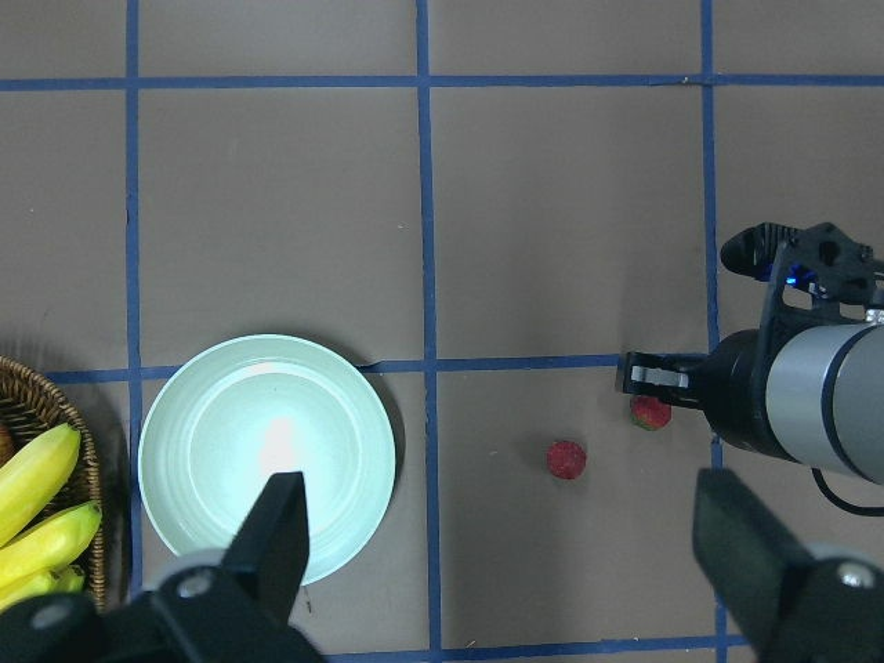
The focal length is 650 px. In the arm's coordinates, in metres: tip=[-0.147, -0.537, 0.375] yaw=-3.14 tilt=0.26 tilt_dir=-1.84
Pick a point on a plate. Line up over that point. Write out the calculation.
Plate: at (258, 406)
Going straight down, the gripper lands at: (446, 398)
Gap right in the picture ≈ -0.150 m
Gap up in the picture ≈ -0.004 m
Picture right, in the arm's axes = (cos(yaw), sin(yaw)) = (cos(-3.14), sin(-3.14)) = (-1.000, -0.002)
Picture up, in the arm's axes = (-sin(yaw), cos(yaw)) = (0.002, -1.000)
Move = gap right * picture right + gap up * picture up = -0.150 * (-1.000, -0.002) + (-0.004) * (0.002, -1.000) = (0.150, 0.004) m
Goal = tip + move = (-0.147, -0.537) + (0.150, 0.004) = (0.003, -0.533) m
Distance to move = sqrt(0.150^2 + 0.004^2) = 0.150 m
Lined up before the move (within 0.02 m)? 0.150 >= 0.02, so no
